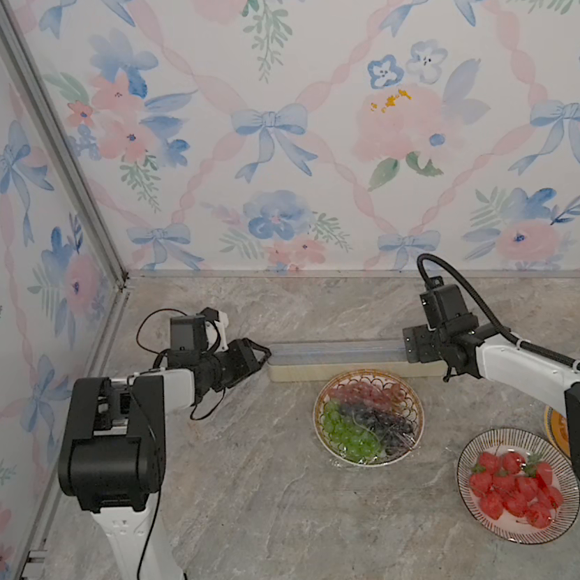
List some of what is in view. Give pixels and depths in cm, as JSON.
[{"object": "plate of red strawberries", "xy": [518, 486], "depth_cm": 87.1}]
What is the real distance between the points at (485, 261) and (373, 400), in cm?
49.3
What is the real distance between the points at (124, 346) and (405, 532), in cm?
68.7
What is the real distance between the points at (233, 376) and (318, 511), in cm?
27.6
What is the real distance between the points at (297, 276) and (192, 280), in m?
0.247
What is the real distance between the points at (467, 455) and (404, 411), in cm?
14.1
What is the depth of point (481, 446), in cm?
93.2
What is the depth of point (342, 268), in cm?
126.9
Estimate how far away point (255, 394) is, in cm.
103.2
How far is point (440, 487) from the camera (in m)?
0.912
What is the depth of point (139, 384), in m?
0.567
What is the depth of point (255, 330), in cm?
113.6
